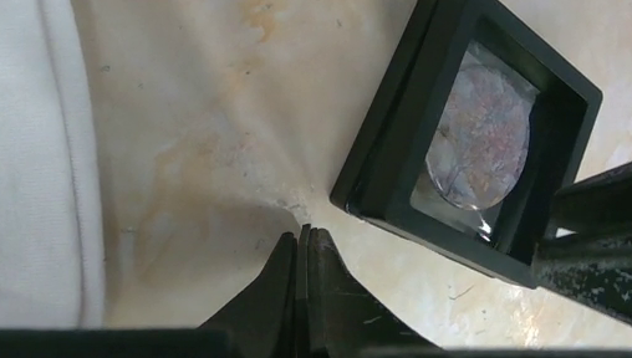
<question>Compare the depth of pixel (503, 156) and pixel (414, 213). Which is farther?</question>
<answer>Looks like pixel (503, 156).</answer>
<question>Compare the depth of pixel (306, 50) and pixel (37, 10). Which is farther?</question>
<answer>Looks like pixel (306, 50).</answer>
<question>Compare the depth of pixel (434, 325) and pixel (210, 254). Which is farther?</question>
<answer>Looks like pixel (434, 325).</answer>
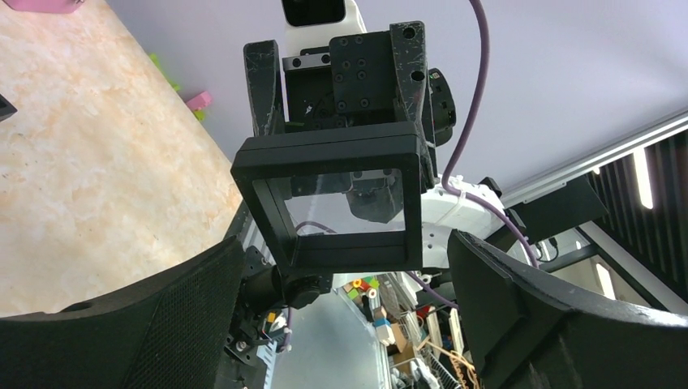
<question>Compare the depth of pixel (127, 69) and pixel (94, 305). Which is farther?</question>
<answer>Looks like pixel (127, 69).</answer>
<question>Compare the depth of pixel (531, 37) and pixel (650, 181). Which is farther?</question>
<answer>Looks like pixel (650, 181).</answer>
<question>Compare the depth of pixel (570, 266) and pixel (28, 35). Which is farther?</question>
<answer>Looks like pixel (570, 266).</answer>
